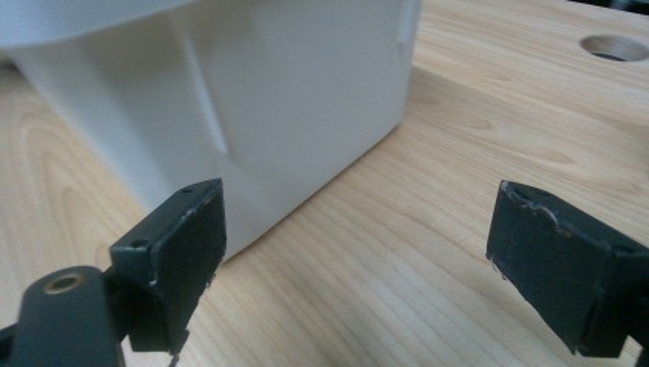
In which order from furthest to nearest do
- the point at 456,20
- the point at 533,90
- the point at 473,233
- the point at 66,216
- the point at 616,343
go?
the point at 456,20
the point at 533,90
the point at 66,216
the point at 473,233
the point at 616,343

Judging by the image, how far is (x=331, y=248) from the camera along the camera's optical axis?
0.539ft

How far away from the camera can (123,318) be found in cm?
6.2

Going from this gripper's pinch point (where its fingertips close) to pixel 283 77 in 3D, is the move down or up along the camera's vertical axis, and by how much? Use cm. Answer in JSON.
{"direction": "up", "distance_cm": 4.5}

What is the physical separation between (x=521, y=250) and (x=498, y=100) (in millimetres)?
191

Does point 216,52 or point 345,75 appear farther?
point 345,75

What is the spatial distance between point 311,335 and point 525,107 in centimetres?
20.9

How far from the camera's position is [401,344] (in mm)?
133

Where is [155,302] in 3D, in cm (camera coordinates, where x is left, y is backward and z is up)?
(3.2, -6.3, -2.3)

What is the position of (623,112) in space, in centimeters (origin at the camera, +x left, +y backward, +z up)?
(-20.1, -22.2, 4.8)

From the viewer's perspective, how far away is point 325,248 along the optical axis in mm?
164

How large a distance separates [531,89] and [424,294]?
0.626ft

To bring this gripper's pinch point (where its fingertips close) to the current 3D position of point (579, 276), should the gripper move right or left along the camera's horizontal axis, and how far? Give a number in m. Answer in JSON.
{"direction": "right", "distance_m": 0.041}

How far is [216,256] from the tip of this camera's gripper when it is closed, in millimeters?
46

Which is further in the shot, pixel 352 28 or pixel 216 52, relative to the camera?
pixel 352 28

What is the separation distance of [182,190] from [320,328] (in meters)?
0.09

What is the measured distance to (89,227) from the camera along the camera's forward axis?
182 mm

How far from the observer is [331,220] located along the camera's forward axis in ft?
0.58

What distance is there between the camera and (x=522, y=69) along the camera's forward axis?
265mm

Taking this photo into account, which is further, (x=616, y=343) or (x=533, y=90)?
(x=533, y=90)

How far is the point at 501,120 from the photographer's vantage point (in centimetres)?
22.4

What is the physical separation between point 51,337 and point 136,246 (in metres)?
0.02

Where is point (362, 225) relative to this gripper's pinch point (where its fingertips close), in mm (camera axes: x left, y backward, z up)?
(-11, -60, -15)

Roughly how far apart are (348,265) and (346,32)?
0.336ft

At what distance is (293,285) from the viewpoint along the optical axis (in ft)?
0.50

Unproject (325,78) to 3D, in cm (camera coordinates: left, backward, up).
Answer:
(-0.1, -13.9, 4.4)

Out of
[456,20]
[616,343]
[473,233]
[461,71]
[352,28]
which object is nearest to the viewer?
[616,343]
